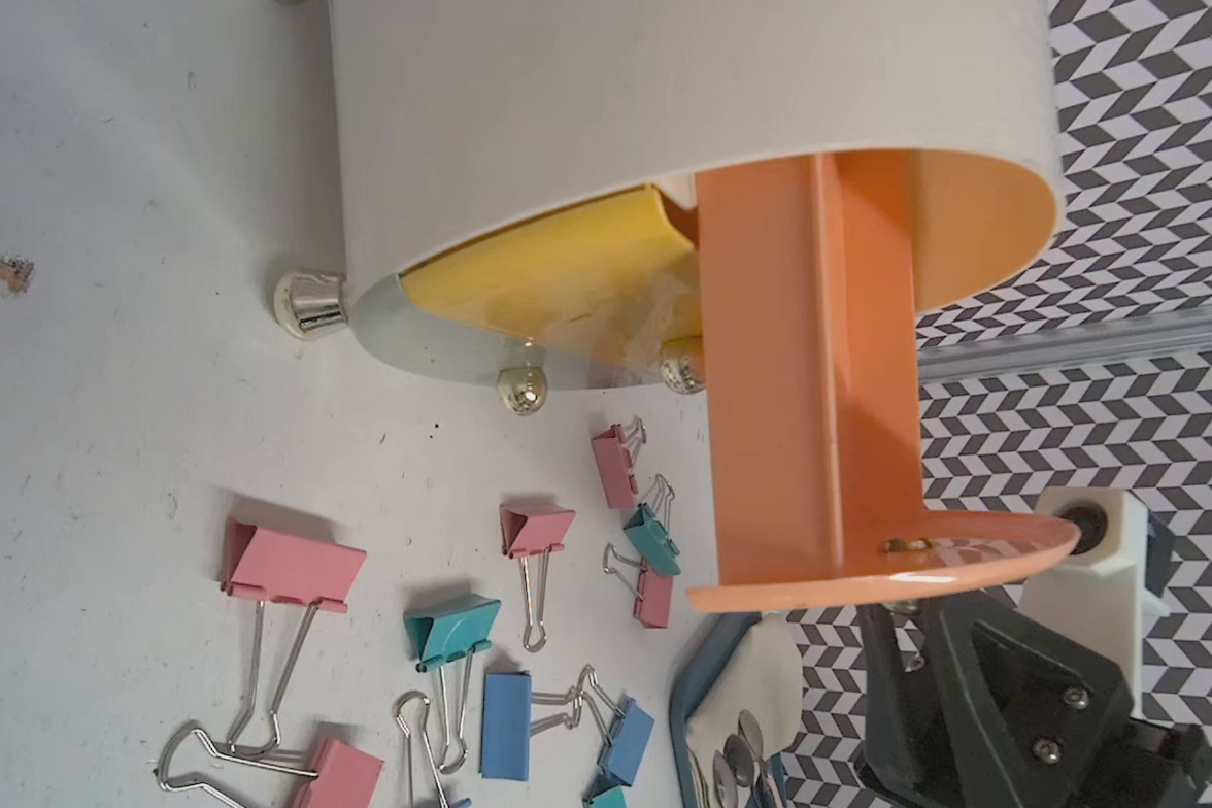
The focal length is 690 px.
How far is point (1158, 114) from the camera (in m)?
0.554
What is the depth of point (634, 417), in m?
0.557
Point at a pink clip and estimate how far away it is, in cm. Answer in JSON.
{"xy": [279, 565], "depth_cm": 26.1}
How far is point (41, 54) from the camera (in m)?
0.216
